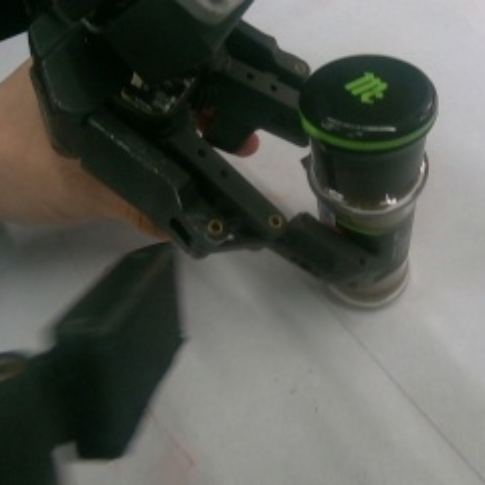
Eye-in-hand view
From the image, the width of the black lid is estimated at 4 cm.
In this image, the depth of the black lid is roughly 13 cm.
